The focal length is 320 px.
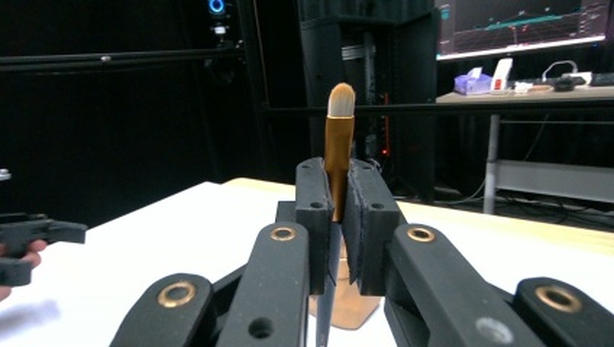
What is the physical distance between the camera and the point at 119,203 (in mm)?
1215

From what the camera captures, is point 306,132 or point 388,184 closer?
point 306,132

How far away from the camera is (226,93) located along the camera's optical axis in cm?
157.9

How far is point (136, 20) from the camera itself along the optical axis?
3.928 feet

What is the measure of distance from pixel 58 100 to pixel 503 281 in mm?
1289

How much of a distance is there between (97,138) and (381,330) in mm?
1217

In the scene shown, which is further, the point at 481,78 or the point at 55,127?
the point at 481,78

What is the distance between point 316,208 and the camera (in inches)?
3.01

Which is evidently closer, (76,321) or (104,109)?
(76,321)

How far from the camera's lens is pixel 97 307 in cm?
36.3

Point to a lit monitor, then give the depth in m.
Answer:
(520, 25), 1.316 m

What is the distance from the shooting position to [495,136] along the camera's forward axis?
1459 millimetres

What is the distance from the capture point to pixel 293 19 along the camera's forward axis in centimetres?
144.7

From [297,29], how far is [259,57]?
23.9 cm

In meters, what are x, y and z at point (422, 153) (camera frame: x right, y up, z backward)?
(0.634, 0.105, -1.722)

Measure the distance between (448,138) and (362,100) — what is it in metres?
0.591

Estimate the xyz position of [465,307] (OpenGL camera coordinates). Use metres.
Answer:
(0.025, -0.021, -0.049)

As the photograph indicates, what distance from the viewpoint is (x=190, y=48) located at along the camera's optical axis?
4.553 feet
